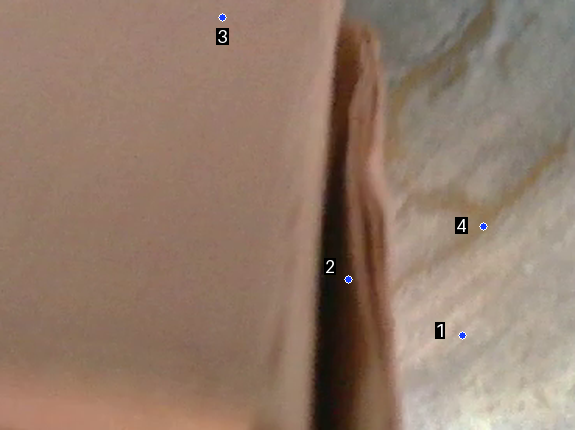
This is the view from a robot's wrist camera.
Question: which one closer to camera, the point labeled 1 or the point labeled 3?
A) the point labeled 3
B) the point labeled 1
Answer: A)

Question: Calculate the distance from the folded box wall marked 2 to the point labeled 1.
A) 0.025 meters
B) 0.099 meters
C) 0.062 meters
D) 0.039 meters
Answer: A)

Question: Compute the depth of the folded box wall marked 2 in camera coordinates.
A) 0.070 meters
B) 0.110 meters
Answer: A)

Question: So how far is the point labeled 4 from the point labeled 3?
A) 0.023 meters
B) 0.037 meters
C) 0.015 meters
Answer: B)

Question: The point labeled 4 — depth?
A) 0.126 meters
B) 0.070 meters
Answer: B)

